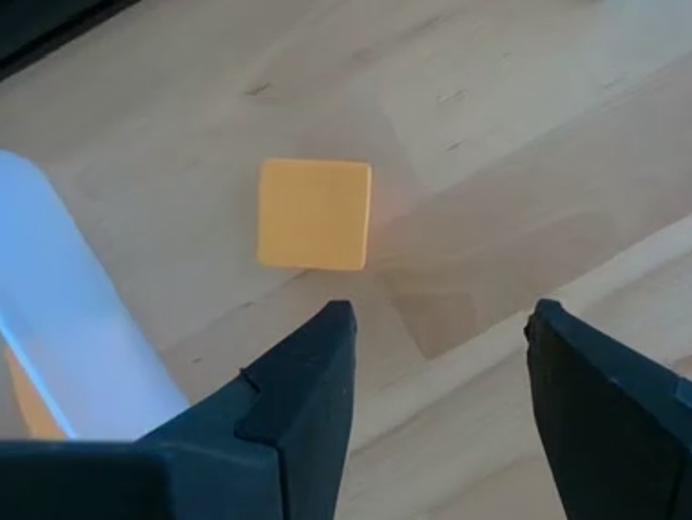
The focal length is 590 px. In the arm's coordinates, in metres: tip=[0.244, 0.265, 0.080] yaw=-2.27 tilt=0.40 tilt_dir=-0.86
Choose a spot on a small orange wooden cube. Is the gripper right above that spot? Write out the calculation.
Small orange wooden cube: pixel (312, 214)
Spot straight below the gripper: (399, 304)
Gap right in the picture ≈ -0.026 m
Gap up in the picture ≈ 0.026 m
Picture right, in the arm's axes = (cos(yaw), sin(yaw)) = (cos(-2.27), sin(-2.27)) = (-0.644, -0.765)
Picture up, in the arm's axes = (-sin(yaw), cos(yaw)) = (0.765, -0.644)
Move = gap right × picture right + gap up × picture up = -0.026 × (-0.644, -0.765) + 0.026 × (0.765, -0.644) = (0.037, 0.003) m
Target = tip + move = (0.244, 0.265) + (0.037, 0.003) = (0.281, 0.268) m
Length of the move = √(0.037² + 0.003²) = 0.037 m
Lined up (within 0.02 m)? 0.037 ≥ 0.02, so no
